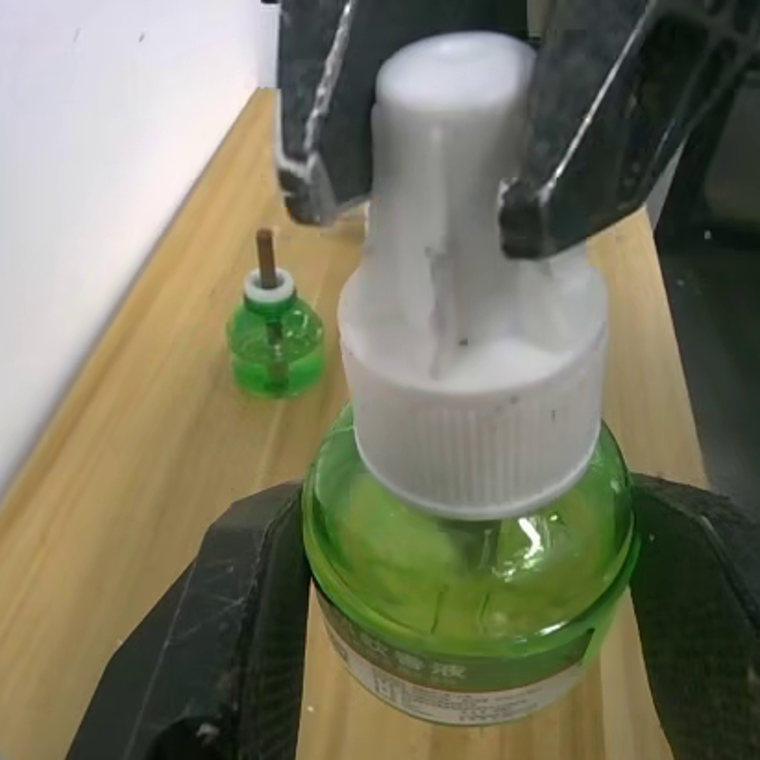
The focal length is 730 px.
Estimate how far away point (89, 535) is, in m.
0.259
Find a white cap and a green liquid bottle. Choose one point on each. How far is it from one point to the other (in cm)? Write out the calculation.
White cap: at (472, 346), depth ≈ 6.2 cm
Green liquid bottle: at (472, 540), depth ≈ 7.5 cm
Offset in the image plane ≈ 1.8 cm
Depth offset = 7.5 − 6.2 = 1.3 cm
Straight-line distance = √(offset in the image plane² + depth offset²) = √(1.8² + 1.3²) = 2.2 cm
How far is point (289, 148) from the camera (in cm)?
6.1
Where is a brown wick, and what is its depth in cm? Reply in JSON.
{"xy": [267, 263], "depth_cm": 25.4}
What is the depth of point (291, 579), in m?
0.077
